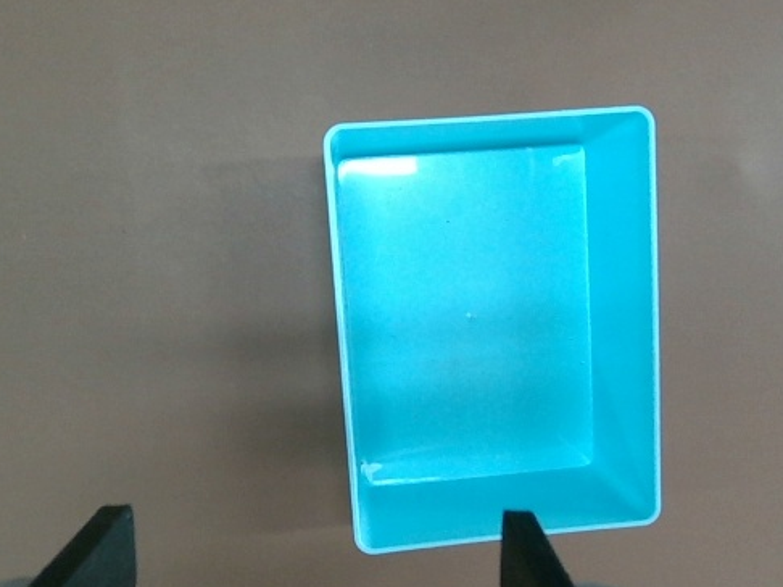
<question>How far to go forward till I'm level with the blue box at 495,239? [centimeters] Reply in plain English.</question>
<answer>Ignoring sideways offset, the blue box at 495,239 is ahead of the fingertips along the tool axis by 39.9 centimeters.</answer>
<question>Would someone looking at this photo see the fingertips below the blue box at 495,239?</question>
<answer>Yes.</answer>
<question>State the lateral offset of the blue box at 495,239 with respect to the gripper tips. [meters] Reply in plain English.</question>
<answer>Lining my fingers up with the blue box at 495,239 takes a sideways move of 0.130 meters to the right.</answer>
